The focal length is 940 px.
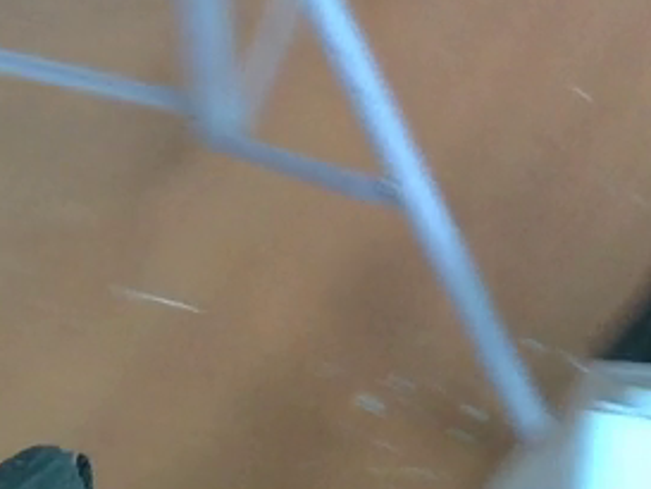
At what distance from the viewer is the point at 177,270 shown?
457 mm

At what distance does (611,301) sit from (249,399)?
173 mm

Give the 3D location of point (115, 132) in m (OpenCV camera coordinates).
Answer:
(-0.110, -0.061, 0.518)

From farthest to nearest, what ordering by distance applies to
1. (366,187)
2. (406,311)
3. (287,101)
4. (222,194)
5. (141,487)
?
(287,101), (222,194), (406,311), (141,487), (366,187)

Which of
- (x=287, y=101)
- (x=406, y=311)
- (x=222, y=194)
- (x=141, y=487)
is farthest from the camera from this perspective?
(x=287, y=101)

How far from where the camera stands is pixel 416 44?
568mm

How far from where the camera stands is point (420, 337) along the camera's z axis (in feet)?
1.402

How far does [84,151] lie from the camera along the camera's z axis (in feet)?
1.668

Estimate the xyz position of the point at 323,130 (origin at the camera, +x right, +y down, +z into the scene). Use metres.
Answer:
(0.000, -0.063, 0.518)

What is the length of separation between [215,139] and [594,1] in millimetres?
304

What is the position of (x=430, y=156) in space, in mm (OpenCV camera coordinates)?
(57, -48, 504)

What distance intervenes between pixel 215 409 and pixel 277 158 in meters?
0.109

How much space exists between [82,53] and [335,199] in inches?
7.41

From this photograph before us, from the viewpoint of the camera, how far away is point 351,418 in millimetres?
401

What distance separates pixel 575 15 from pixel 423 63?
0.116m

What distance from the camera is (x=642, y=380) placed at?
18.5cm

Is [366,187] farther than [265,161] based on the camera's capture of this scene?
No

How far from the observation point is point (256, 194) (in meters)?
0.487

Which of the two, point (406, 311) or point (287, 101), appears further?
point (287, 101)

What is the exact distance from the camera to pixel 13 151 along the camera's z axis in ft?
1.670

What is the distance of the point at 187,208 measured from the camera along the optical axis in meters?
0.482

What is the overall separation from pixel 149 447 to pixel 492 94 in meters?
0.275

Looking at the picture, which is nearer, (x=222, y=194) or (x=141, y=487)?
(x=141, y=487)
